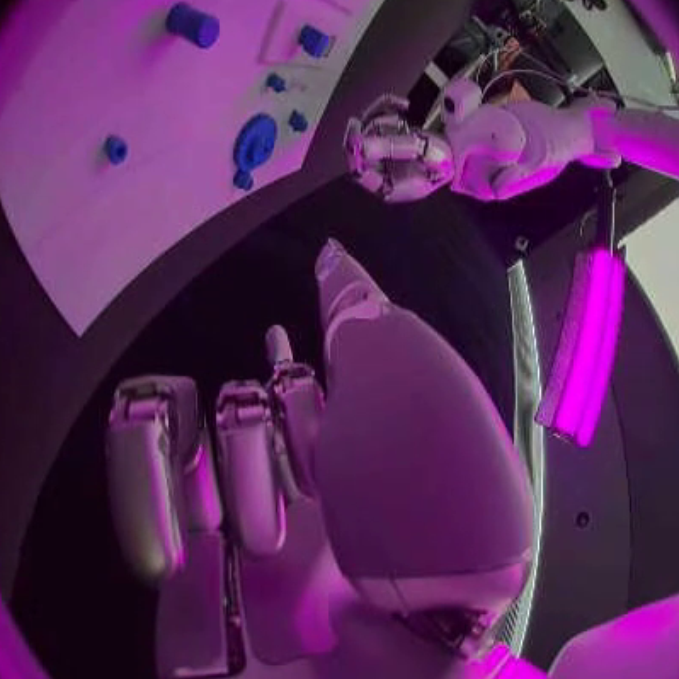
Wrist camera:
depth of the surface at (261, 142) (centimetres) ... 22.1
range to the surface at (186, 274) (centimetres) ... 29.3
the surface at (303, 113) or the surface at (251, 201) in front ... surface at (303, 113)
